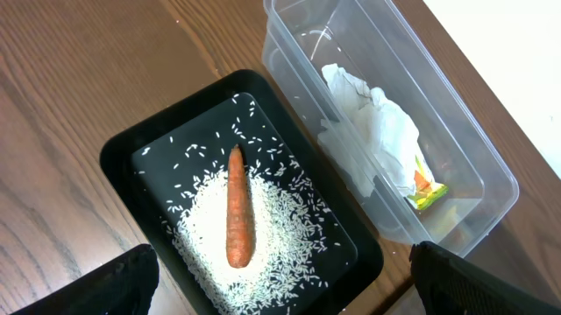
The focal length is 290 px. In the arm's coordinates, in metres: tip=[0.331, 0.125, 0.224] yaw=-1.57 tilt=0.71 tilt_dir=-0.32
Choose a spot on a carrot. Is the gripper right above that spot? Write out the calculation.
Carrot: at (238, 218)
Going straight down, the gripper lands at: (228, 231)
Offset right in the picture ≈ 0.009 m
Offset up in the picture ≈ 0.013 m
Picture right, in the arm's axes = (cos(yaw), sin(yaw)) = (cos(-1.57), sin(-1.57)) = (0.001, -1.000)
Picture up, in the arm's axes = (-sin(yaw), cos(yaw)) = (1.000, 0.001)
Move = offset right × picture right + offset up × picture up = 0.009 × (0.001, -1.000) + 0.013 × (1.000, 0.001) = (0.013, -0.009) m
Goal = tip + move = (0.331, 0.125) + (0.013, -0.009) = (0.344, 0.116) m
Length of the move = √(0.013² + (-0.009)²) = 0.016 m
Lined up (within 0.02 m)? 0.016 < 0.02, so yes
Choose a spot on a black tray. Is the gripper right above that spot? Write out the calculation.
Black tray: at (143, 175)
Going straight down, the gripper lands at: (228, 231)
Offset right in the picture ≈ -0.092 m
Offset up in the picture ≈ 0.057 m
Picture right, in the arm's axes = (cos(yaw), sin(yaw)) = (cos(-1.57), sin(-1.57)) = (0.001, -1.000)
Picture up, in the arm's axes = (-sin(yaw), cos(yaw)) = (1.000, 0.001)
Move = offset right × picture right + offset up × picture up = -0.092 × (0.001, -1.000) + 0.057 × (1.000, 0.001) = (0.057, 0.092) m
Goal = tip + move = (0.331, 0.125) + (0.057, 0.092) = (0.388, 0.217) m
Length of the move = √(0.057² + 0.092²) = 0.108 m
Lined up (within 0.02 m)? 0.108 ≥ 0.02, so no
